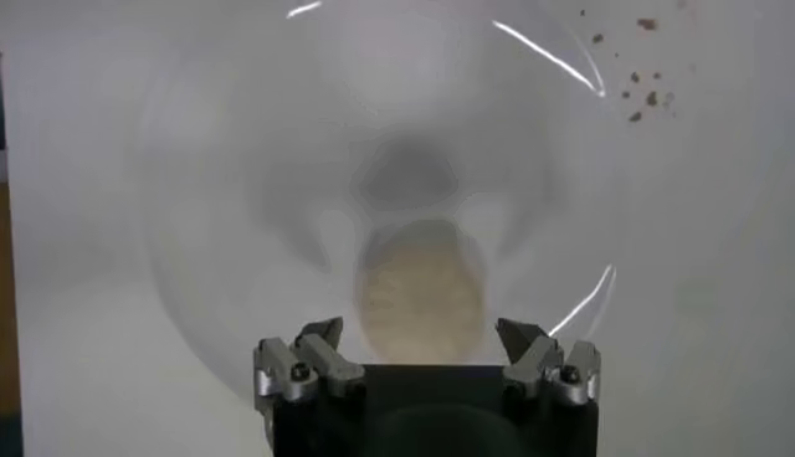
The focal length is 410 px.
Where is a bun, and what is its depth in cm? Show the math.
Pixel: (421, 289)
Opposite edges: (355, 291), (483, 291)
Size in the image = 483 − 355 = 128 px
Real size ≈ 9.0 cm
Depth = focal length × real size / size in the image = 410 × 9.0 / 128 = 28.8 cm
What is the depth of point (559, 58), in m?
0.29
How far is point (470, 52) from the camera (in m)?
0.28
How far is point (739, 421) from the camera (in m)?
0.30
